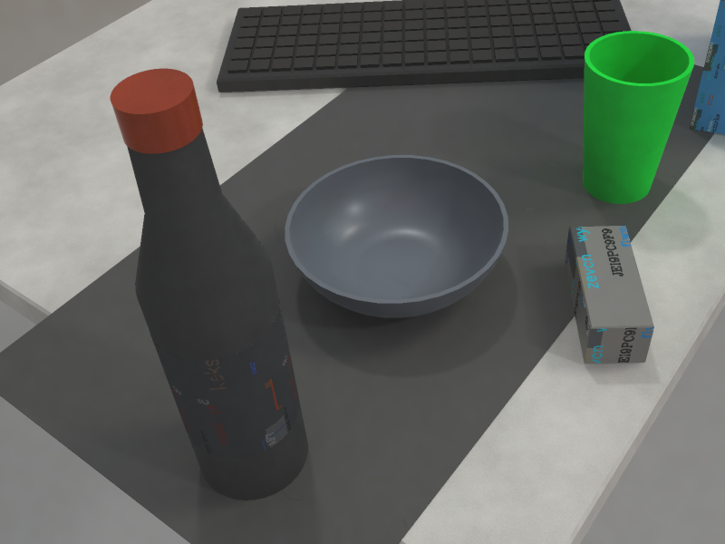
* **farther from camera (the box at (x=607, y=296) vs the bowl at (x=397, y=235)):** the bowl
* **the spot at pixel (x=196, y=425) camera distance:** 16 inches
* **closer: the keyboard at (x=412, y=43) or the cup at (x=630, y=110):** the cup
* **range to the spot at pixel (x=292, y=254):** 20 inches
